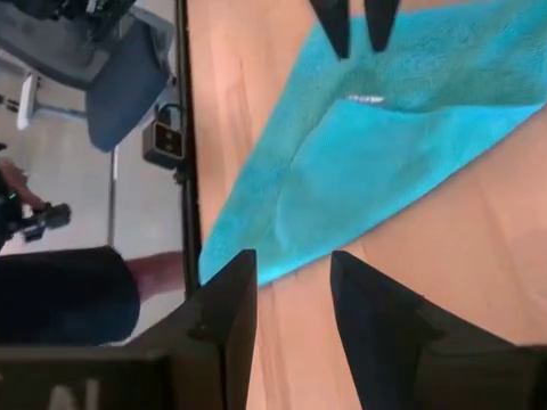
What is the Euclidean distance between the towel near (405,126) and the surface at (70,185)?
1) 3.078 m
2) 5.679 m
1
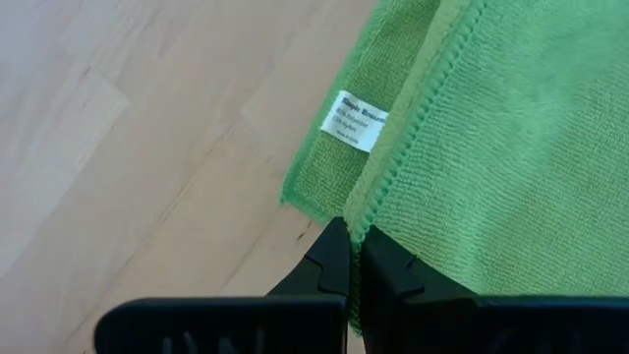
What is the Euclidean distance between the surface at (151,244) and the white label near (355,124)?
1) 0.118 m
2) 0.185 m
1
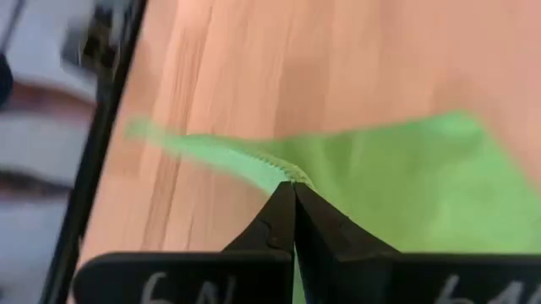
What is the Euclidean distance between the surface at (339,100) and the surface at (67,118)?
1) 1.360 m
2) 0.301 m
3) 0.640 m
2
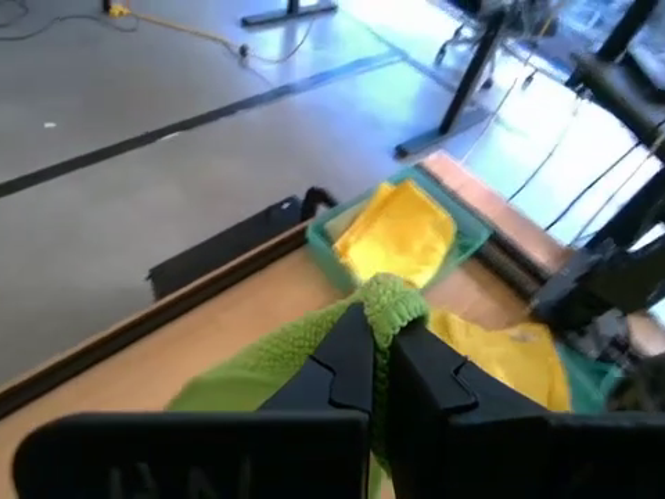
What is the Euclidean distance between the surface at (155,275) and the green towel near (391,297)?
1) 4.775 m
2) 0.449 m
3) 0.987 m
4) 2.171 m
3
